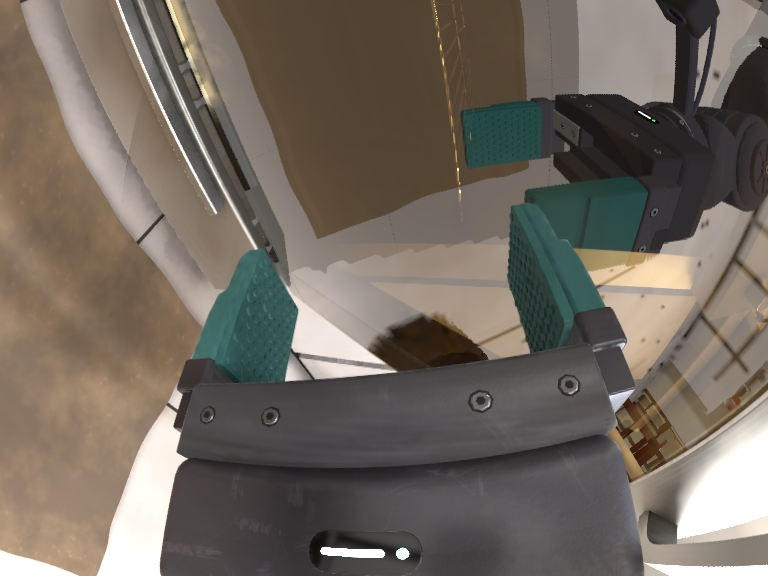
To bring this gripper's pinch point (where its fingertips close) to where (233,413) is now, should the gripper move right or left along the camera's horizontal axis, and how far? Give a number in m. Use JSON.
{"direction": "left", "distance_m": 0.037}

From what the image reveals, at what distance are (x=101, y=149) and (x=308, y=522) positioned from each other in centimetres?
52.7

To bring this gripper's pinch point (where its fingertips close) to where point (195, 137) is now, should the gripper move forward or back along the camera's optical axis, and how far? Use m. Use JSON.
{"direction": "forward", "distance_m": 0.177}

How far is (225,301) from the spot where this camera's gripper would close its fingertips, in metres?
0.063

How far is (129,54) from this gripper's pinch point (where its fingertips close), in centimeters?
34.9

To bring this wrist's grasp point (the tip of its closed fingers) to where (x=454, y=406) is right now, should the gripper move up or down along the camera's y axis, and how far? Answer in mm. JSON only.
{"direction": "down", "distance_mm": 32}

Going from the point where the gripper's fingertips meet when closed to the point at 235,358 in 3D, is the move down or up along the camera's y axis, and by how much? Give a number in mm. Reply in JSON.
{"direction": "down", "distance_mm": 31}

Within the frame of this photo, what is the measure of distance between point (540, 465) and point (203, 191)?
15.64 inches

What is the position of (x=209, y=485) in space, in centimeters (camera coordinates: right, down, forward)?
(-3.6, 4.1, 5.6)

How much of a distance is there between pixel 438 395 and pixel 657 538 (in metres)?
0.258

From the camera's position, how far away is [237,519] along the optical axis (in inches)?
1.98

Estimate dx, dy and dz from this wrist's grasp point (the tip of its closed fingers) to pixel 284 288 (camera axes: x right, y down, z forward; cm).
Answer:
(-4.4, 1.0, 0.7)

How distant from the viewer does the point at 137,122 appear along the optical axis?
0.987 ft

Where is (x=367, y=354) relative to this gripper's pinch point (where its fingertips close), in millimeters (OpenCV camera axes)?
(-37, 149, 576)

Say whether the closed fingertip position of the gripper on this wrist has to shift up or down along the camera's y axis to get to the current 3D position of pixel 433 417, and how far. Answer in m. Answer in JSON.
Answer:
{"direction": "down", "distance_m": 0.034}

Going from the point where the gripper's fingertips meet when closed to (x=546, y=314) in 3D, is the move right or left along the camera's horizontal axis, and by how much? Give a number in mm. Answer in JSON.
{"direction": "right", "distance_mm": 43}

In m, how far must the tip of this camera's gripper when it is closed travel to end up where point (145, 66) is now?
0.332

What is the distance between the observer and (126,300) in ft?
1.309

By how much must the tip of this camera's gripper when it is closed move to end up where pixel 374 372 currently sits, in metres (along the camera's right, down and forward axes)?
(-0.024, 0.203, 0.634)

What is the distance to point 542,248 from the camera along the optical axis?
0.093 m
